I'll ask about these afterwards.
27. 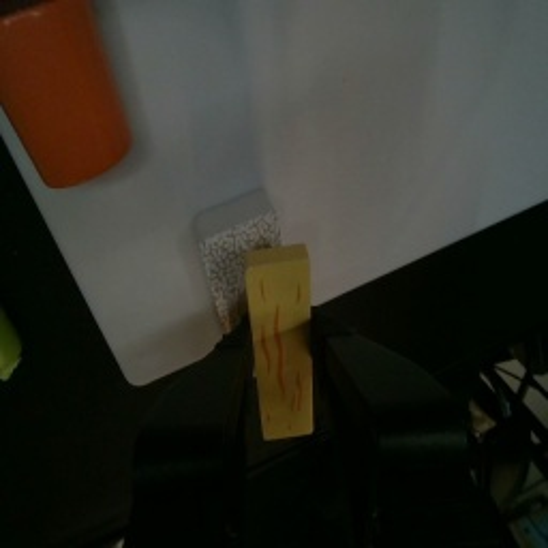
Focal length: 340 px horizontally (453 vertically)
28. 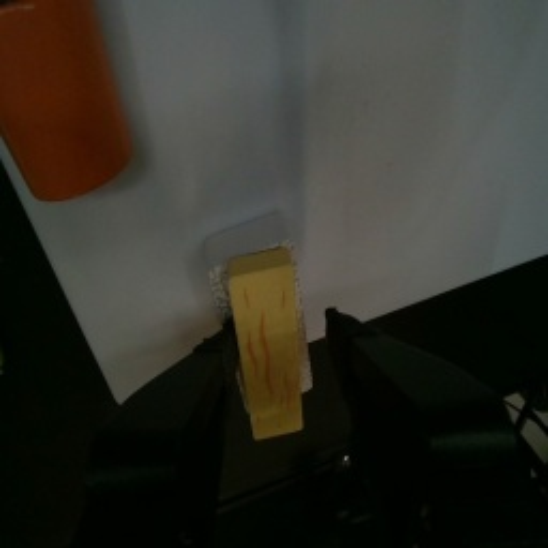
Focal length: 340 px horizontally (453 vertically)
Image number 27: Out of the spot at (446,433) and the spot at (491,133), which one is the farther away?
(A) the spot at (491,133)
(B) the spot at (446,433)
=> A
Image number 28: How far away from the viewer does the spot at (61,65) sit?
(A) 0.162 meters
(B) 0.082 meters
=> B
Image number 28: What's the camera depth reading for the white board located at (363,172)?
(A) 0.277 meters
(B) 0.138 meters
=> B
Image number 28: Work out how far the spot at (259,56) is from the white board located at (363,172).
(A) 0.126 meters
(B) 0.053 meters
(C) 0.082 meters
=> B
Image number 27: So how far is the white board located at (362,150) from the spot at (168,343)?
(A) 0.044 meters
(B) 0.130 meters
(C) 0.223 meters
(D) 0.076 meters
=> B
